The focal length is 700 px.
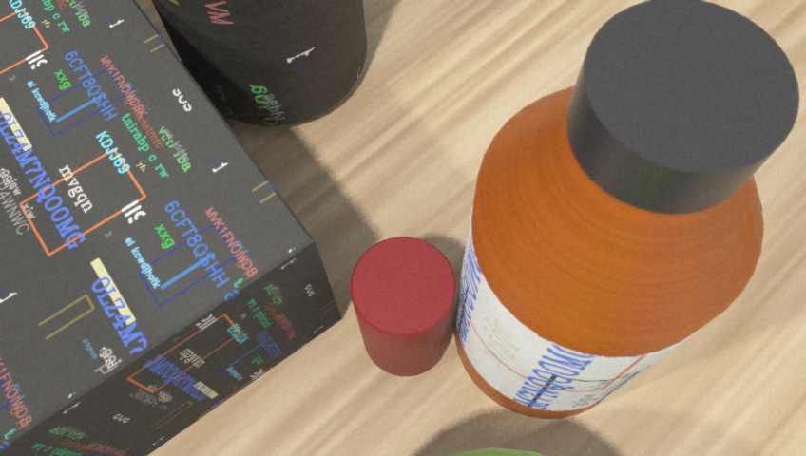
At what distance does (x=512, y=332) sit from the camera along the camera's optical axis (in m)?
0.146

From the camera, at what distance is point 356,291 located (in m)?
0.173

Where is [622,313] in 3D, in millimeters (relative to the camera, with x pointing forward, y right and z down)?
(120, 38, 15)

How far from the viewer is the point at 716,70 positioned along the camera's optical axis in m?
0.099

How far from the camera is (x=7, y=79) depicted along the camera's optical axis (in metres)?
0.180

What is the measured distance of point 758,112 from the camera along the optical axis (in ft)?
0.316

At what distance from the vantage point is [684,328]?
123 millimetres

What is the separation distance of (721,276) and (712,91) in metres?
0.037

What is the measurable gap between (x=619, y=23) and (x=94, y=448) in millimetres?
155

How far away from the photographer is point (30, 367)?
0.149 metres

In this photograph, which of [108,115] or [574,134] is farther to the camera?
[108,115]

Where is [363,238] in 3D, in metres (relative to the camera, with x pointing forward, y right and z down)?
(0.230, -0.013, 0.004)

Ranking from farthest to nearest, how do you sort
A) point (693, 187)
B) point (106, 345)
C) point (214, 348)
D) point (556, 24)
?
point (556, 24) → point (214, 348) → point (106, 345) → point (693, 187)

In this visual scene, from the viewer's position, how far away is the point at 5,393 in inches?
5.78

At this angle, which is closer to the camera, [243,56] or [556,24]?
[243,56]

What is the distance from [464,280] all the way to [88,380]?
86mm

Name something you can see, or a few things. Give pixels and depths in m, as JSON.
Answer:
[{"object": "cylinder", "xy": [404, 304], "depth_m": 0.172}]

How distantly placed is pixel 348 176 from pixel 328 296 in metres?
0.058
